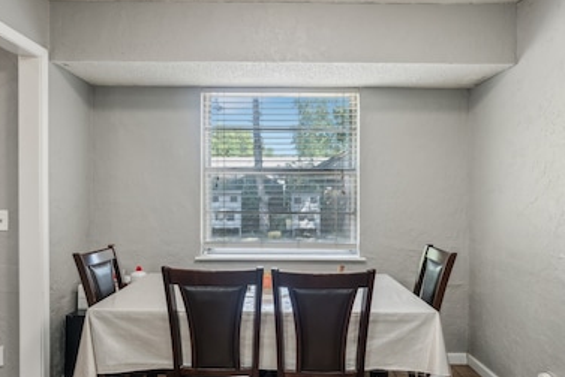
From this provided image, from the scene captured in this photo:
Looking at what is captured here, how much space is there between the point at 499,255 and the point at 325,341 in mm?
1657

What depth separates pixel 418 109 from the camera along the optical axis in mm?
3332

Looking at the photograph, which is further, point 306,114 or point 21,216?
point 306,114

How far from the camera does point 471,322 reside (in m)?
3.25

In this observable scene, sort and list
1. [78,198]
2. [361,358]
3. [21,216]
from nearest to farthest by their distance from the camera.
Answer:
[361,358] < [21,216] < [78,198]

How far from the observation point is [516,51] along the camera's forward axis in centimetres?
272

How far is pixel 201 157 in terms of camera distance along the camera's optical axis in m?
3.38

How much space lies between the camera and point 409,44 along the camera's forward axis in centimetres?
275

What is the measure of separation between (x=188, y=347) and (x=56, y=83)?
1963mm

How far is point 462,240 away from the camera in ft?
10.9

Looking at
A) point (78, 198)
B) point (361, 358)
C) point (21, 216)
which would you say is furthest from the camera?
point (78, 198)

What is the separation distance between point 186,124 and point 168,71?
1.70 feet

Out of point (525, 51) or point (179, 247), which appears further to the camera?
point (179, 247)

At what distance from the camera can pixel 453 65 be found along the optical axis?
2.77 metres

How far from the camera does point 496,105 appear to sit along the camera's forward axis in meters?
2.91

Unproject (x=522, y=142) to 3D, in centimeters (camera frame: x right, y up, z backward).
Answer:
(147, 28, -259)

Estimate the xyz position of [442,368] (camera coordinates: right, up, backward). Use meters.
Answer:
(0.71, -0.80, -1.86)

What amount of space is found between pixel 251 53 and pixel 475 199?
1976mm

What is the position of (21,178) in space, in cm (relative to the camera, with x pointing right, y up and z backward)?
(-158, 6, -261)

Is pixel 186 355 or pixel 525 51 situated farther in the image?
pixel 525 51

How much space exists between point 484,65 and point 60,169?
2.86 metres

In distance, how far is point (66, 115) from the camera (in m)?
2.94

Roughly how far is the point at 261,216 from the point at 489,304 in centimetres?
180
